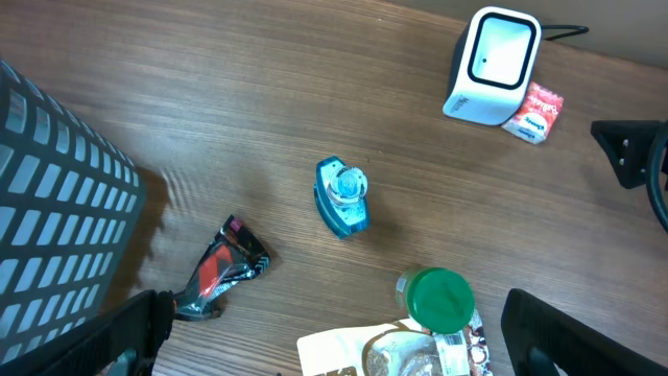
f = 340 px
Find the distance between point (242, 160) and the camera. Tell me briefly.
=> Around 0.452m.
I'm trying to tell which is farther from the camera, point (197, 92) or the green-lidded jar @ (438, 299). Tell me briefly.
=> point (197, 92)
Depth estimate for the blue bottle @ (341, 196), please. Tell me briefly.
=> 0.272m from the camera.
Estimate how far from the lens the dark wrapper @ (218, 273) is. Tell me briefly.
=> 0.394m or so.
